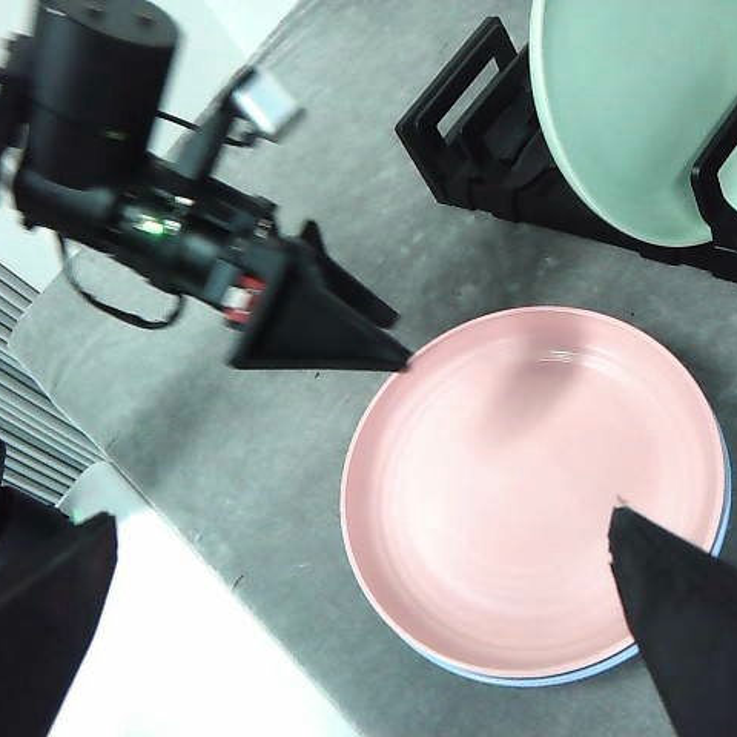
[INFO] fingertips to the pale green plate seen at (636, 77): 34.2 cm
[INFO] camera range to the pink plate seen at (538, 418): 40.0 cm
[INFO] the pink plate seen at (538, 418) left/right of gripper: Right
